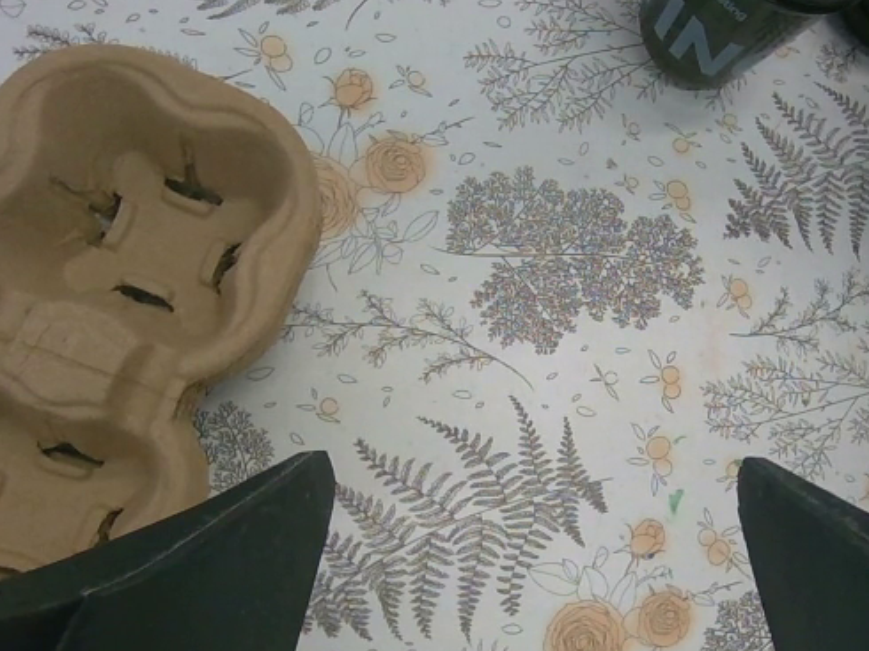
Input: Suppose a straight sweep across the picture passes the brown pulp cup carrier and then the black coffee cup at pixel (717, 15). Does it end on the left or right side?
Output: Right.
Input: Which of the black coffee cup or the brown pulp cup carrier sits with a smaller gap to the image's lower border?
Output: The brown pulp cup carrier.
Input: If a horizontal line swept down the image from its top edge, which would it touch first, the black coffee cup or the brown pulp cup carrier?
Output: The black coffee cup.
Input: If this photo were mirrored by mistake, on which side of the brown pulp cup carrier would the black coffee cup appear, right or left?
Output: Left.
